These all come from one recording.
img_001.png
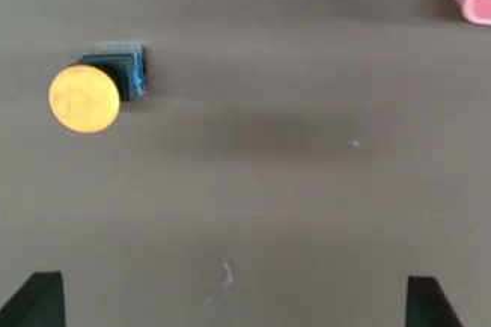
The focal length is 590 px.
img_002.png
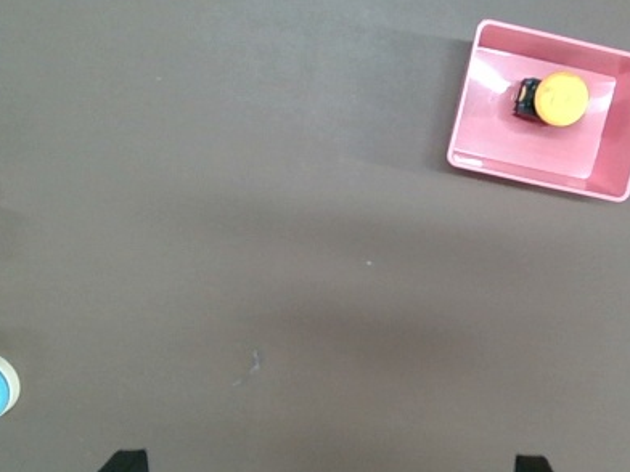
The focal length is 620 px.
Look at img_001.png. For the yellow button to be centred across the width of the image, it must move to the right.
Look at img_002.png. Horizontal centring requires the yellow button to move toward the left.
